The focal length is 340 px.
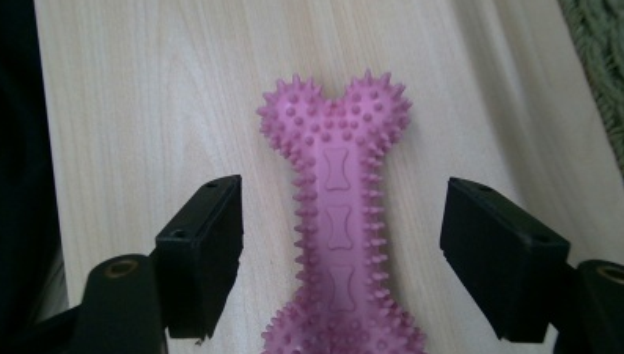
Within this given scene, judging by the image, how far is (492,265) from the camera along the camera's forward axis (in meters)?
0.077

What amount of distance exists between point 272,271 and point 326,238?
0.132 feet

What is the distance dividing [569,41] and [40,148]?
1.004 ft

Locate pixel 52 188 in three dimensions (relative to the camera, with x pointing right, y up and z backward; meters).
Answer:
(-0.168, -0.007, -0.218)

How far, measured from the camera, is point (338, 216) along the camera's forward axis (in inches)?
4.80

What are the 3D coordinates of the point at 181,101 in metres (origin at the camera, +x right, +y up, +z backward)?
(-0.062, 0.036, -0.162)

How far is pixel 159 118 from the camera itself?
0.162 metres

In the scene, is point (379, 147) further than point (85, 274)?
No

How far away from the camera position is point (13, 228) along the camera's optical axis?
21.1 centimetres

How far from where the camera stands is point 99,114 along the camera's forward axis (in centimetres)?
16.5

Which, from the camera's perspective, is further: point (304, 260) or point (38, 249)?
point (38, 249)

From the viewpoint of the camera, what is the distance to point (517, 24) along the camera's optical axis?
154 mm

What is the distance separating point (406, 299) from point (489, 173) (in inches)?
2.54

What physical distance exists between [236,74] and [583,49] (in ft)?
0.502

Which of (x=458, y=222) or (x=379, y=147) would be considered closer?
(x=458, y=222)

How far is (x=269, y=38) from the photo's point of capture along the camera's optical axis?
0.535ft

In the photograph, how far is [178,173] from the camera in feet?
0.518
